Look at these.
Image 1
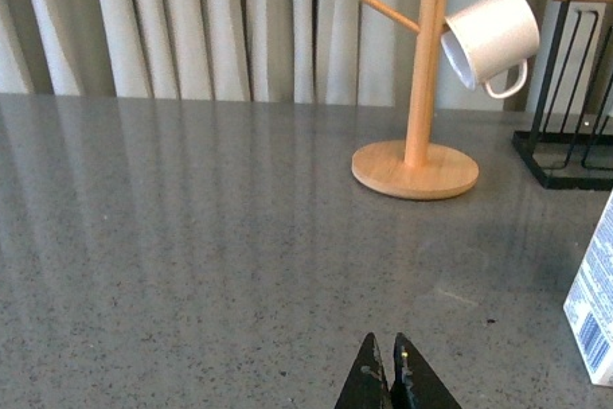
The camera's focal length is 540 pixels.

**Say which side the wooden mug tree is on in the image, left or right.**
Right.

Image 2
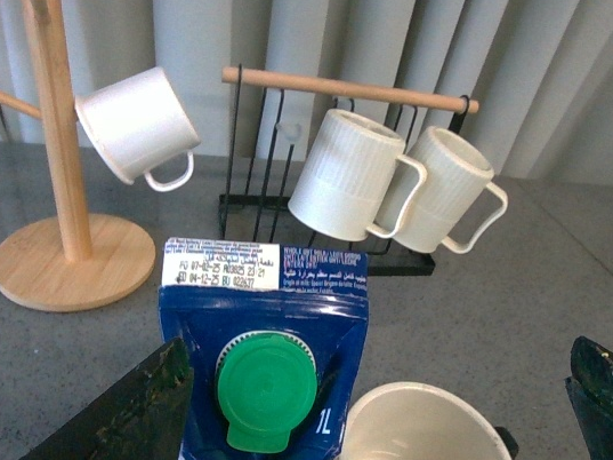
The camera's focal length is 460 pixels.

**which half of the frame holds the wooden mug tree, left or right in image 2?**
Left.

